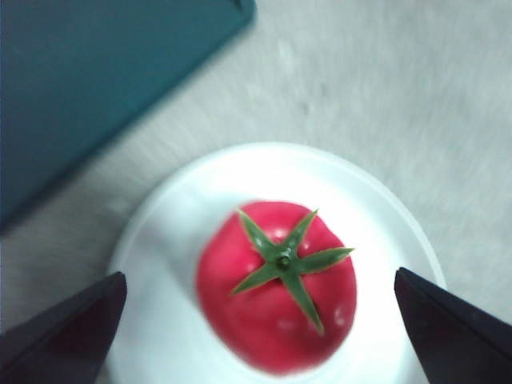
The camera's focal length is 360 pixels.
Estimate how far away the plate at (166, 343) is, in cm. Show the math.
Actual span ~ 18.8 cm
Edge pixels: (111, 263), (437, 263)
Apparent span = 437 - 111 = 326 px
Depth = focal length * actual span / apparent span = 360 * 18.8 / 326 = 20.8 cm
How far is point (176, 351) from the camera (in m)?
0.196
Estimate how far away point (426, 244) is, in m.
0.223
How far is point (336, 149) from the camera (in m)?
0.262
